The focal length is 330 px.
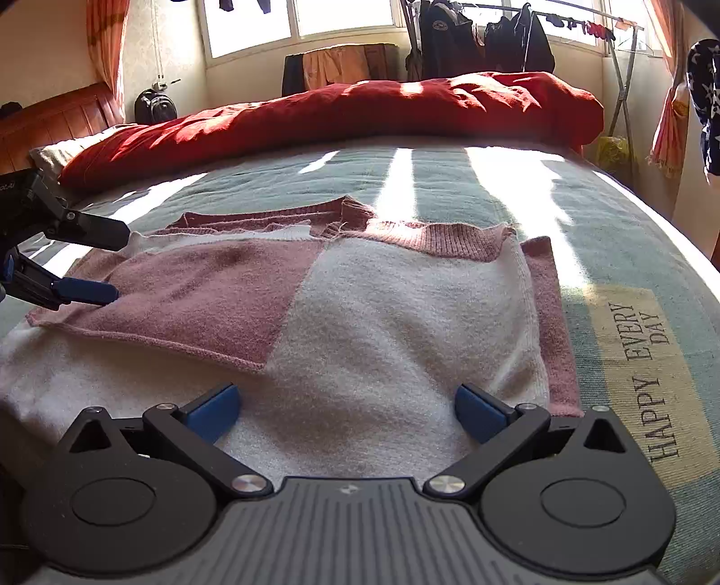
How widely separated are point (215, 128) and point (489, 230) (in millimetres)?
794

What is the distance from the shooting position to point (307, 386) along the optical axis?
0.470 feet

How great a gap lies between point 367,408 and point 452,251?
0.141 metres

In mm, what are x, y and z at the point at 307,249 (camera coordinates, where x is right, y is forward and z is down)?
(-28, 230, -42)

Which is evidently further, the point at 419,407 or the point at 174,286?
the point at 174,286

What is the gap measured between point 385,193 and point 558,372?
0.291 meters

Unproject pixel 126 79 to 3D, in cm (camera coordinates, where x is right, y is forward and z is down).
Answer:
(-138.2, 136.9, -143.4)

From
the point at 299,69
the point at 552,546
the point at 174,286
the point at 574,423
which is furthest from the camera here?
the point at 299,69

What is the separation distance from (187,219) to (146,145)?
0.757 m

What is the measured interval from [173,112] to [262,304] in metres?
2.256

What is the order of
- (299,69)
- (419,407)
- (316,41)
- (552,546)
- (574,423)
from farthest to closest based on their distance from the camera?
(316,41) → (299,69) → (419,407) → (574,423) → (552,546)

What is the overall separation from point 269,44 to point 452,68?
5.306ft

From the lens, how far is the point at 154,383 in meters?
0.156

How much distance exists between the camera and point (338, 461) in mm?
117

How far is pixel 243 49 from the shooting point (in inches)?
76.88

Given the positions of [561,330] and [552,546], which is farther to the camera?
[561,330]

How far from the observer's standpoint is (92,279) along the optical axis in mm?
278

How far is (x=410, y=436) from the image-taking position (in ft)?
0.392

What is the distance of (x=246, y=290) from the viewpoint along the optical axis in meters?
0.200

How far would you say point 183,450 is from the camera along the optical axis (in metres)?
0.066

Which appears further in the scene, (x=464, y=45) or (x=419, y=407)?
(x=464, y=45)

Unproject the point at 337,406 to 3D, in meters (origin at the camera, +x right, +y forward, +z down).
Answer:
(-0.004, 0.134, 0.039)

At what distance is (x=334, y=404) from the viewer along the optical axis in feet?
0.443
